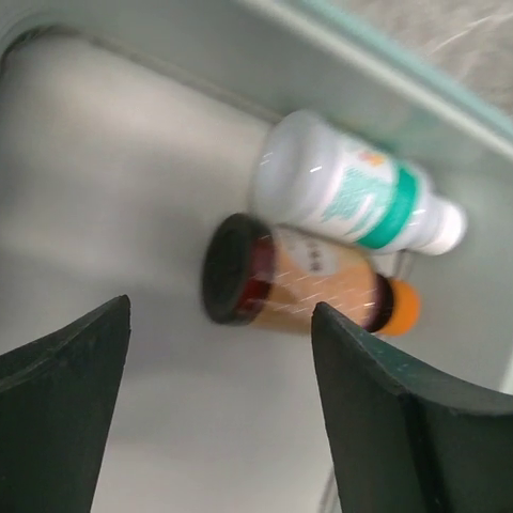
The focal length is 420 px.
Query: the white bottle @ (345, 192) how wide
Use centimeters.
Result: 3.9
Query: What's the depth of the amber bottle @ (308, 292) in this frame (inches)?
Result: 6.2
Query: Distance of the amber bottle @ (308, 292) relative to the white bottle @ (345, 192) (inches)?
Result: 1.6
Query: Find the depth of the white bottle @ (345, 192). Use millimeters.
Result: 157
